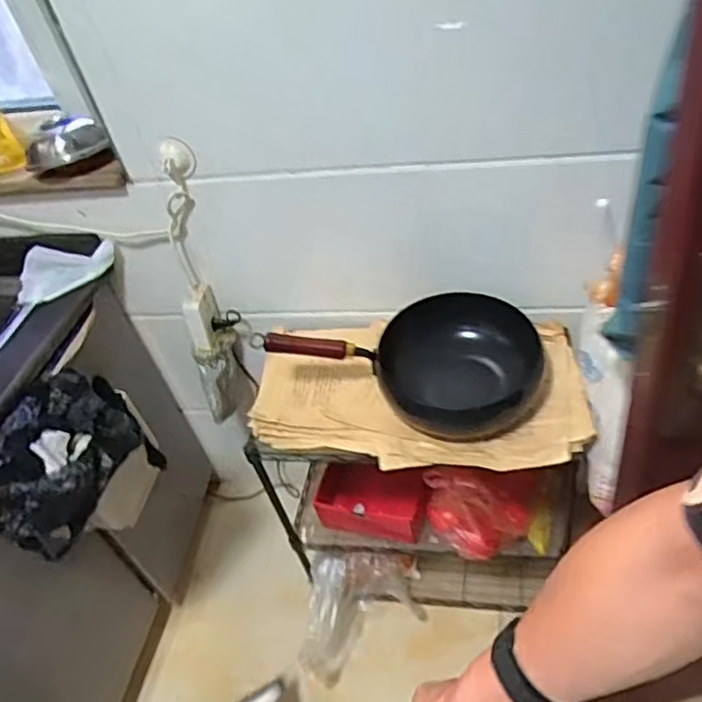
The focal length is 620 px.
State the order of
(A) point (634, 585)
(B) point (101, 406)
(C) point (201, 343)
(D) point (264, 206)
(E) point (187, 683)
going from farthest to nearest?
(E) point (187, 683) → (C) point (201, 343) → (D) point (264, 206) → (B) point (101, 406) → (A) point (634, 585)

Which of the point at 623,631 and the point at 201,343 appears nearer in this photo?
the point at 623,631

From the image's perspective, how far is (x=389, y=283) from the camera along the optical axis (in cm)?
113.6

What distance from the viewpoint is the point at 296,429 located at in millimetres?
1049

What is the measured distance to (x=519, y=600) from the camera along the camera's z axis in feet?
4.300

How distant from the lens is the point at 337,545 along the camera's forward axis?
4.074 ft

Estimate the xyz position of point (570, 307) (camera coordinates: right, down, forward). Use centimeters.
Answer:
(38.9, -7.6, 107.0)

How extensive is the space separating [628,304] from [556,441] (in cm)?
32.4

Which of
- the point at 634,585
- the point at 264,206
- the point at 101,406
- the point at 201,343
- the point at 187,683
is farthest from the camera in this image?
the point at 187,683

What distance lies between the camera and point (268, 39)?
84.8 centimetres

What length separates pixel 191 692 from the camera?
1.373m

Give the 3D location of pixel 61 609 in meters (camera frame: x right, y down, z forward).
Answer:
(-0.552, 0.492, 1.275)

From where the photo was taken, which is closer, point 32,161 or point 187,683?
point 32,161

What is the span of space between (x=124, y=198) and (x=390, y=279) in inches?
18.89

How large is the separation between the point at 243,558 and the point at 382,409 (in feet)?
2.153

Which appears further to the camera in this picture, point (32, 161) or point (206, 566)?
point (206, 566)

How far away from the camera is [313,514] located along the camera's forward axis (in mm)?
1288

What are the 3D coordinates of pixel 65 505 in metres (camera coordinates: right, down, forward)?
(-0.412, 0.221, 0.953)

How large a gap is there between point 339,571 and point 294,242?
663mm

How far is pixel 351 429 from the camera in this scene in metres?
1.037

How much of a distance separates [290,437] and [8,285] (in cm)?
66.0

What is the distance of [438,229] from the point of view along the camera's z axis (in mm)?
1044

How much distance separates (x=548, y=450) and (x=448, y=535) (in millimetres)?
334
